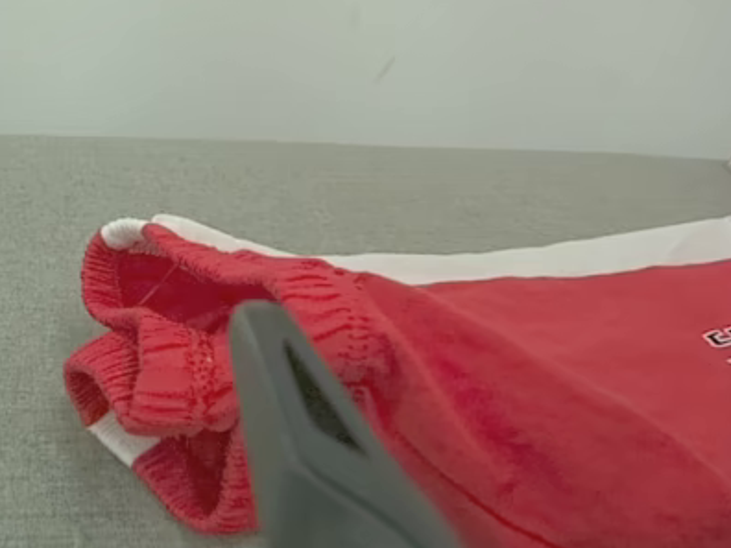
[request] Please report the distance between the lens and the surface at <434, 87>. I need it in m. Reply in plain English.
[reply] Along the camera's viewing axis, the surface at <434, 87> is 0.687 m out.
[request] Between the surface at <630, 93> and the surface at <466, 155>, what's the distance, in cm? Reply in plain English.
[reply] The direct distance between the surface at <630, 93> and the surface at <466, 155> works out to 27.5 cm.
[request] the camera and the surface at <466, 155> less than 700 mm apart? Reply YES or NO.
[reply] YES
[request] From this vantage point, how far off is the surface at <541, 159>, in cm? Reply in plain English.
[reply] Along the camera's viewing axis, the surface at <541, 159> is 54.0 cm out.
